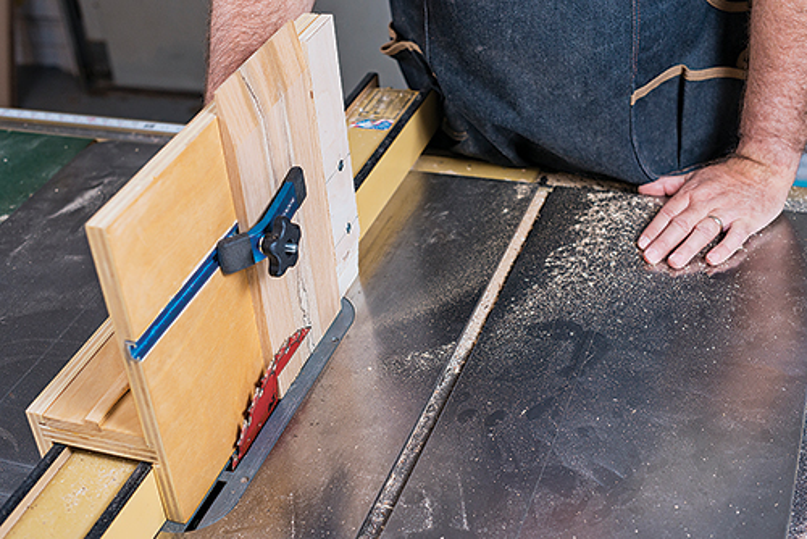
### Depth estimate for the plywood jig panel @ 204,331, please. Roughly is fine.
883 mm

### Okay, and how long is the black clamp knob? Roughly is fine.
48 mm

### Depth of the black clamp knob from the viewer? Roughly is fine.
910 mm

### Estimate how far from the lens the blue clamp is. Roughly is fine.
916 mm

